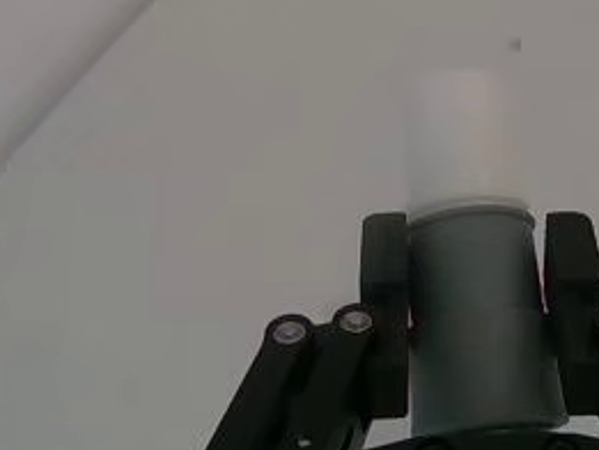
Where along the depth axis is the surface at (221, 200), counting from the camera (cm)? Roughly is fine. 38
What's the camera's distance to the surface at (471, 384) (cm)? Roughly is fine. 16
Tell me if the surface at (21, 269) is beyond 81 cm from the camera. No.
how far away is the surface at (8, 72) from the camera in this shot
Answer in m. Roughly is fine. 0.45
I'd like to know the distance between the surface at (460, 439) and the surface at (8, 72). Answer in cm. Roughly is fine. 37
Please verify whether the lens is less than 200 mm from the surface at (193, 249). No.
